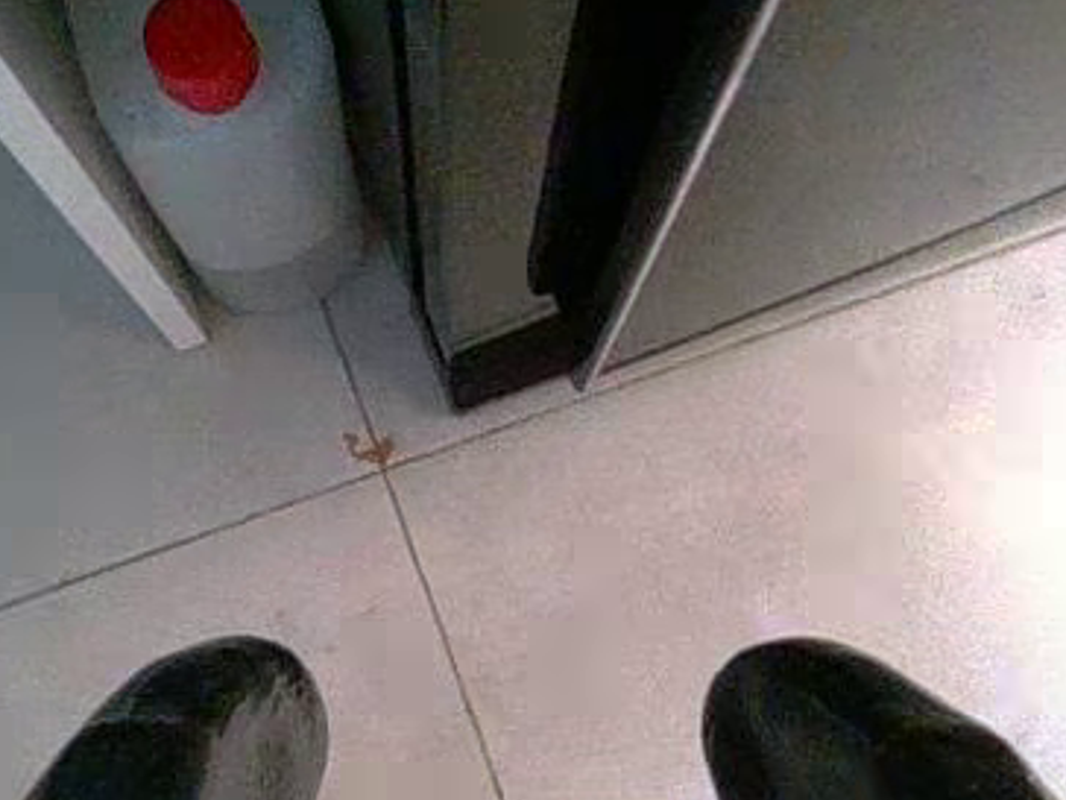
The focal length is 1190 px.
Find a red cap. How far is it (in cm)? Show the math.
Location: (203, 48)
Edges: (157, 72), (246, 28)
Size in pixels = √((246 - 157)² + (72 - 28)²) = 99 px
True size ≈ 3.9 cm
Depth = focal length × true size / size in pixels = 1190 × 3.9 / 99 = 46.9 cm
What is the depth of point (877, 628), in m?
0.67
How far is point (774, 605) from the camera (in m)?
0.67
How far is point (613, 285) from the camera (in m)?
0.48
